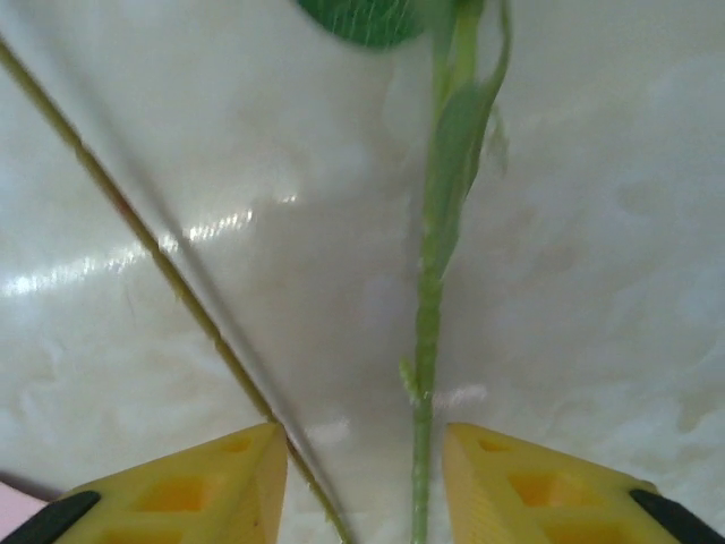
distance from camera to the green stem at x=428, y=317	11 centimeters
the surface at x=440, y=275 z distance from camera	11 centimeters
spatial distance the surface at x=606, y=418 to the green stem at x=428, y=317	6 centimeters
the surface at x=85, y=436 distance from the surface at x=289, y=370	6 centimeters
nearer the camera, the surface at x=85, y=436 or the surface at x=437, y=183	the surface at x=437, y=183
